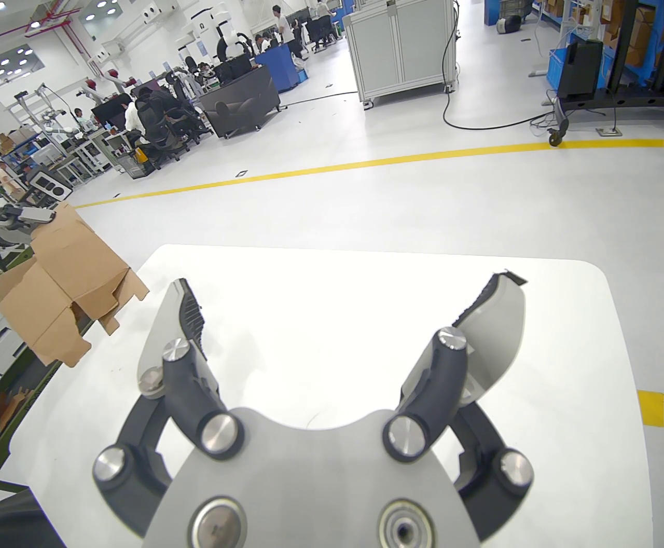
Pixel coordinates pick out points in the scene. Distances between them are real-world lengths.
(1) how far away is pixel [222, 234] from pixel [308, 102]
Solution: 2.69 m
(2) how far away is pixel [543, 60] from pixel [266, 377]
Solution: 3.85 m
(3) how far away is pixel [479, 198] from pixel [181, 180]
Solution: 3.06 m
(4) Please report the distance between the lens and pixel [181, 180].
Solution: 2.90 m
(5) Is pixel [543, 60] more in the foreground than pixel [581, 415]? Reply YES or NO.
Solution: NO
(6) What's the camera's distance to pixel [479, 198]?
Solution: 1.33 m
